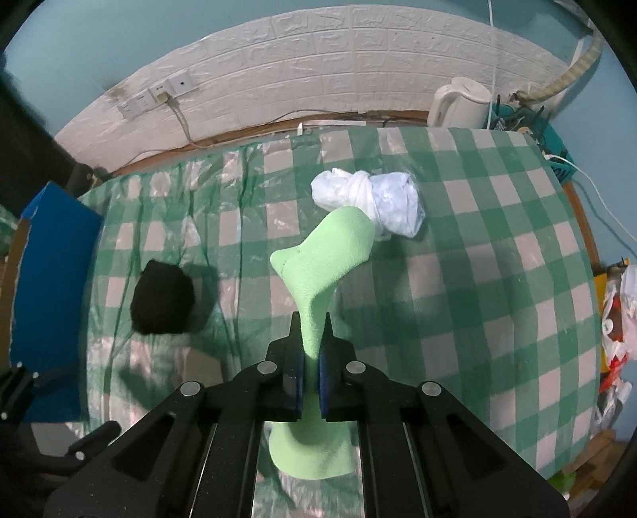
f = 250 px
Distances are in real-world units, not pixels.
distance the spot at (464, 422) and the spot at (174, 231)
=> around 10.9 inches
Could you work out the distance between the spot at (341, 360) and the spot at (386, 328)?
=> around 4.4 inches
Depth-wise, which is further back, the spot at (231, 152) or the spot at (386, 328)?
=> the spot at (231, 152)
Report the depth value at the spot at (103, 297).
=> around 8.3 inches
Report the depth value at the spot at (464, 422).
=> around 1.9 inches
